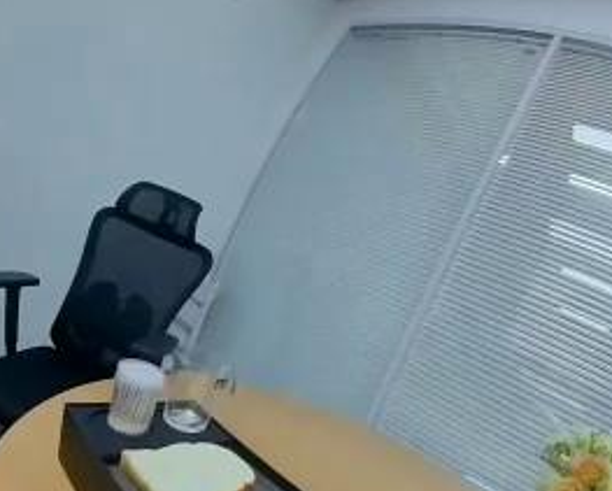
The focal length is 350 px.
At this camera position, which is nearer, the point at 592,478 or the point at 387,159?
the point at 592,478

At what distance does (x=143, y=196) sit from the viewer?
4.822 ft

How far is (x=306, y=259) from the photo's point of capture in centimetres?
150.1

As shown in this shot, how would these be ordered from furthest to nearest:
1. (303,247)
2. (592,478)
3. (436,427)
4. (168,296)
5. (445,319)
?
(303,247), (168,296), (445,319), (436,427), (592,478)

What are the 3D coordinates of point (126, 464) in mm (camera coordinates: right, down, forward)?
(-207, 211, 332)

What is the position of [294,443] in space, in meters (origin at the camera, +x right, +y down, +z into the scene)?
(-0.045, 0.407, 0.678)

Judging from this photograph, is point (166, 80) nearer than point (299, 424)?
No

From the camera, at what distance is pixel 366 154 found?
1509mm

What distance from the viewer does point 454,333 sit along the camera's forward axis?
39.18 inches

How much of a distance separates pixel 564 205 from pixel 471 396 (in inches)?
26.75

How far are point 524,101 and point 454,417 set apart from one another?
115.6 cm

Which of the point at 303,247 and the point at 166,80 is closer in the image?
the point at 303,247

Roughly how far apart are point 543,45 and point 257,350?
1732mm

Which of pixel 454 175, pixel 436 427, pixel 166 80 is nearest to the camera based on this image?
pixel 436 427

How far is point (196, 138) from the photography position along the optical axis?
178.3cm

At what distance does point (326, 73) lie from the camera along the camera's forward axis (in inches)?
75.26

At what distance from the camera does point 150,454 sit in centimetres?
35.6

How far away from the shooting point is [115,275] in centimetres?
141.6

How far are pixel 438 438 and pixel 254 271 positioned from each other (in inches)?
43.35

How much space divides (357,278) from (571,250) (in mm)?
745

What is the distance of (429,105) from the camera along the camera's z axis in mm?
1410

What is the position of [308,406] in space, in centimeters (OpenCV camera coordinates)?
(-1.2, 45.0, 95.3)

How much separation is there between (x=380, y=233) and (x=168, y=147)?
1074 millimetres
